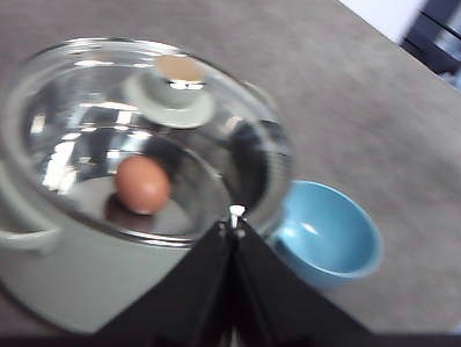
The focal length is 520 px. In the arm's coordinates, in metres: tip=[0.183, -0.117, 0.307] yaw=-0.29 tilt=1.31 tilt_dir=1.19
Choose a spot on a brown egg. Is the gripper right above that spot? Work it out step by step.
Brown egg: at (143, 185)
Spot straight below the gripper: below the image
Offset right in the image ≈ -0.009 m
Offset up in the image ≈ 0.239 m
Image right, in the arm's axes = (cos(yaw), sin(yaw)) = (cos(-0.29), sin(-0.29)) = (0.958, -0.286)
Image up, in the arm's axes = (-sin(yaw), cos(yaw)) = (0.286, 0.958)
Move = offset right × image right + offset up × image up = -0.009 × (0.958, -0.286) + 0.239 × (0.286, 0.958) = (0.060, 0.232) m
Goal = tip + move = (0.183, -0.117) + (0.060, 0.232) = (0.243, 0.115) m
Distance to move = √(0.060² + 0.232²) = 0.240 m
Lined up (within 0.02 m)? 0.240 ≥ 0.02, so no
